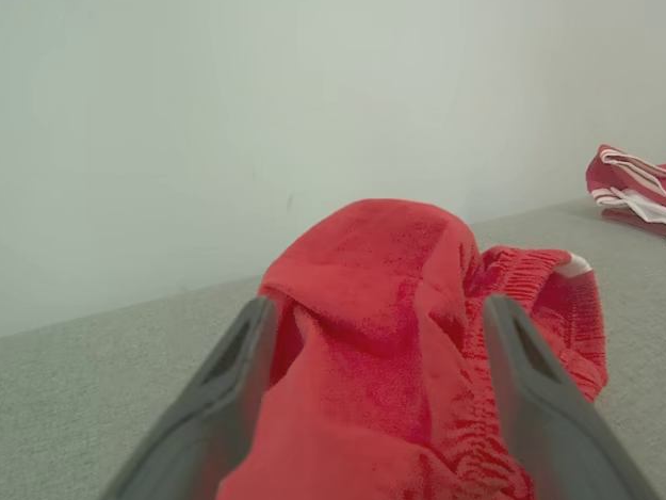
Operator: From the camera's point of view, which is nearer: the surface at column 566, row 21 or the surface at column 378, row 222?
Robot: The surface at column 378, row 222.
Operator: Looking at this photo, what's the depth of the surface at column 130, row 45 in centimetres? No need to be exact. Say it as you would aloud.
Robot: Forty-six centimetres.
Operator: How far is the surface at column 375, row 260 from where the picture was taken in centimetres? No need to be exact. Say it as you would aloud.
Robot: Eighteen centimetres.
